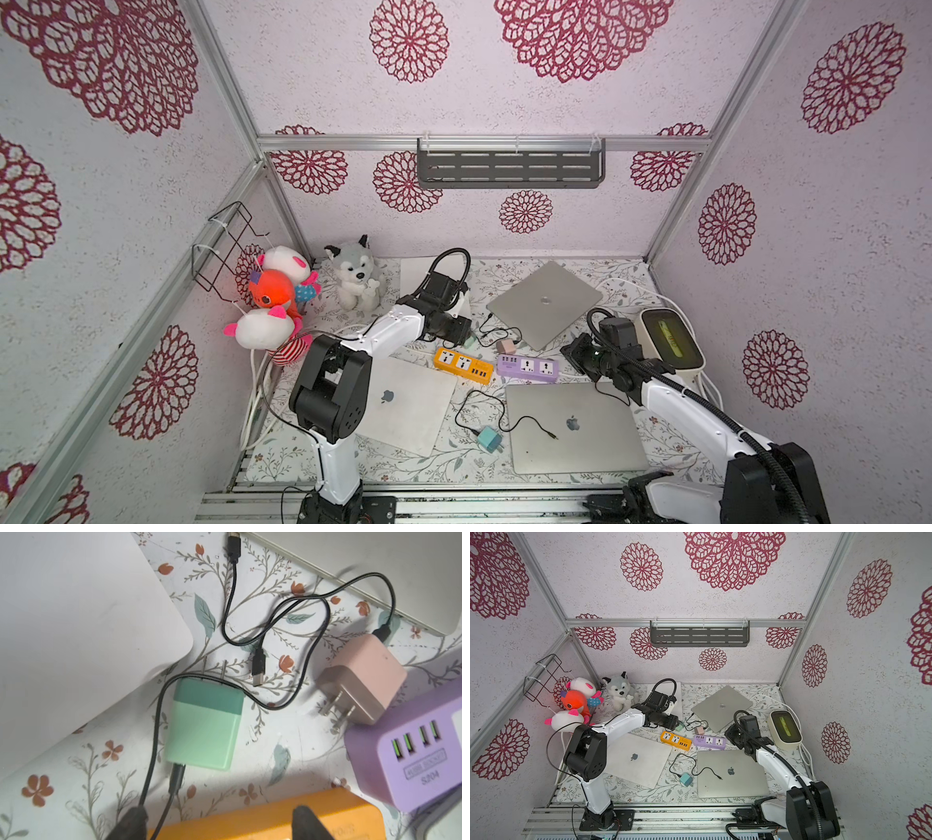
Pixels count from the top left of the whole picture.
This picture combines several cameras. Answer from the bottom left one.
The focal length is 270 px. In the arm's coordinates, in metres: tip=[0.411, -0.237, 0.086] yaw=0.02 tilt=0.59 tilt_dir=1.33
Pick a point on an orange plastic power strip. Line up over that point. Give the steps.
Orange plastic power strip: at (255, 820)
Spot straight below the gripper: (205, 768)
Gap right in the picture ≈ 0.028 m
Gap up in the picture ≈ -0.027 m
Picture right, in the arm's axes = (cos(yaw), sin(yaw)) = (cos(0.02), sin(0.02)) = (1.000, 0.020)
Picture up, in the arm's axes = (-sin(yaw), cos(yaw)) = (-0.020, 1.000)
Move = gap right * picture right + gap up * picture up = 0.028 * (1.000, 0.020) + (-0.027) * (-0.020, 1.000) = (0.029, -0.026) m
Target = tip + move = (0.411, -0.237) + (0.029, -0.026) = (0.440, -0.263) m
Distance to move = sqrt(0.029^2 + (-0.026)^2) = 0.039 m
Lined up before the move (within 0.02 m)? 0.039 >= 0.02, so no
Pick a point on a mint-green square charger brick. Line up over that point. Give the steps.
Mint-green square charger brick: at (203, 735)
Spot straight below the gripper: (205, 768)
Gap right in the picture ≈ -0.004 m
Gap up in the picture ≈ 0.021 m
Picture right, in the arm's axes = (cos(yaw), sin(yaw)) = (cos(0.02), sin(0.02)) = (1.000, 0.020)
Picture up, in the arm's axes = (-sin(yaw), cos(yaw)) = (-0.020, 1.000)
Move = gap right * picture right + gap up * picture up = -0.004 * (1.000, 0.020) + 0.021 * (-0.020, 1.000) = (-0.004, 0.021) m
Target = tip + move = (0.411, -0.237) + (-0.004, 0.021) = (0.407, -0.216) m
Distance to move = sqrt((-0.004)^2 + 0.021^2) = 0.021 m
Lined up before the move (within 0.02 m)? 0.021 >= 0.02, so no
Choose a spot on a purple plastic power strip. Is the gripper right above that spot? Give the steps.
Purple plastic power strip: at (452, 735)
Spot straight below the gripper: (205, 768)
Gap right in the picture ≈ 0.160 m
Gap up in the picture ≈ 0.018 m
Picture right, in the arm's axes = (cos(yaw), sin(yaw)) = (cos(0.02), sin(0.02)) = (1.000, 0.020)
Picture up, in the arm's axes = (-sin(yaw), cos(yaw)) = (-0.020, 1.000)
Move = gap right * picture right + gap up * picture up = 0.160 * (1.000, 0.020) + 0.018 * (-0.020, 1.000) = (0.160, 0.021) m
Target = tip + move = (0.411, -0.237) + (0.160, 0.021) = (0.571, -0.216) m
Distance to move = sqrt(0.160^2 + 0.021^2) = 0.161 m
Lined up (within 0.02 m)? 0.161 >= 0.02, so no
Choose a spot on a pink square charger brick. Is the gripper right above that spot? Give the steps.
Pink square charger brick: at (361, 681)
Spot straight below the gripper: (205, 768)
Gap right in the picture ≈ 0.099 m
Gap up in the picture ≈ 0.050 m
Picture right, in the arm's axes = (cos(yaw), sin(yaw)) = (cos(0.02), sin(0.02)) = (1.000, 0.020)
Picture up, in the arm's axes = (-sin(yaw), cos(yaw)) = (-0.020, 1.000)
Move = gap right * picture right + gap up * picture up = 0.099 * (1.000, 0.020) + 0.050 * (-0.020, 1.000) = (0.098, 0.052) m
Target = tip + move = (0.411, -0.237) + (0.098, 0.052) = (0.509, -0.185) m
Distance to move = sqrt(0.098^2 + 0.052^2) = 0.111 m
Lined up (within 0.02 m)? 0.111 >= 0.02, so no
